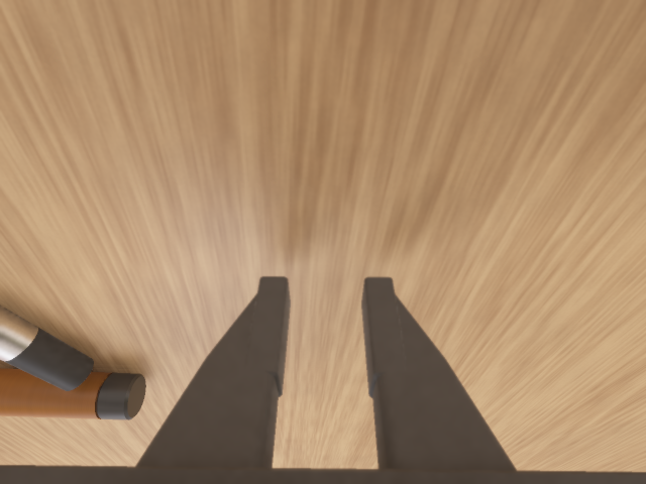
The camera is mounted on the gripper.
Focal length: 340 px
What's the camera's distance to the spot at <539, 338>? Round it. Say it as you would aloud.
fourteen centimetres
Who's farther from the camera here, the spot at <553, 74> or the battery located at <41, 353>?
the battery located at <41, 353>
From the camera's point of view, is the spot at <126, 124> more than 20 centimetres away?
no
